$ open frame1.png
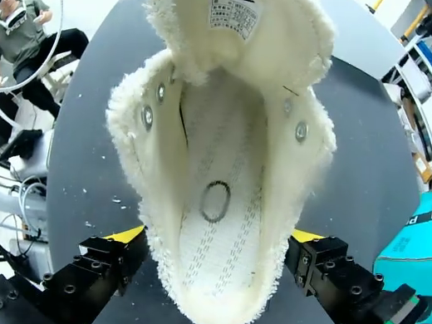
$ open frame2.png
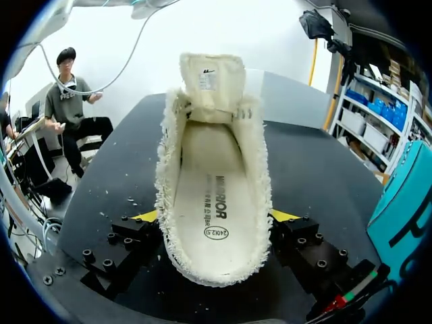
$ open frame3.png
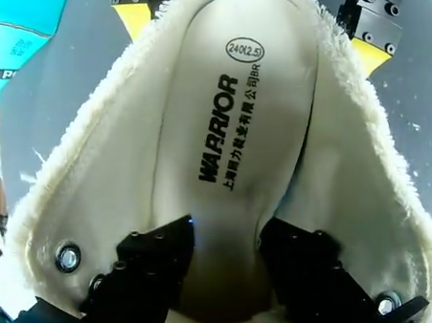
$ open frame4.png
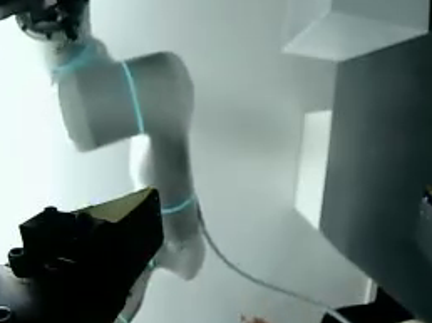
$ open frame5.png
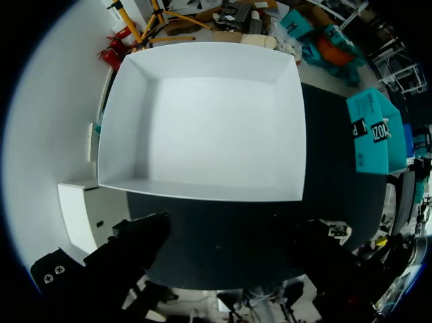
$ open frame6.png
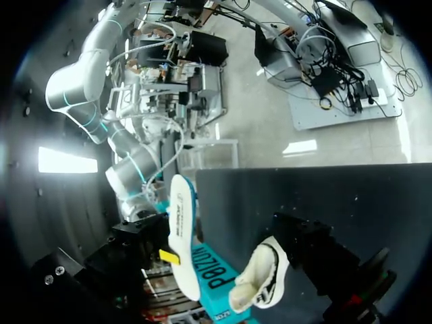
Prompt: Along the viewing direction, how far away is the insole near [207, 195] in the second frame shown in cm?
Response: approx. 11.6 cm

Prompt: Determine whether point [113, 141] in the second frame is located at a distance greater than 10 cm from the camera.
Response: yep

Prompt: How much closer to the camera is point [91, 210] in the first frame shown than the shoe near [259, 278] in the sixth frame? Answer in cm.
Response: 15.4 cm

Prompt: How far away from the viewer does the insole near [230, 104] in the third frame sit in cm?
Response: approx. 8.9 cm

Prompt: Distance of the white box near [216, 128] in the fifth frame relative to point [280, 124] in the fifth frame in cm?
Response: approx. 15.6 cm

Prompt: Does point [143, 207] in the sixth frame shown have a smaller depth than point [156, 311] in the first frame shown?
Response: nope

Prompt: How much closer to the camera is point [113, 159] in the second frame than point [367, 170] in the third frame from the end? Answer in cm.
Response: 37.8 cm

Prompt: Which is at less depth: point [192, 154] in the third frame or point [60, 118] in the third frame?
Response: point [192, 154] in the third frame

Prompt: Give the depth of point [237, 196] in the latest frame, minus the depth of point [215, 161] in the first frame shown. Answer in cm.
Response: 27.4 cm

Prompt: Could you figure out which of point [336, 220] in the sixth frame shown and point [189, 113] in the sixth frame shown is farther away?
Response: point [189, 113] in the sixth frame shown

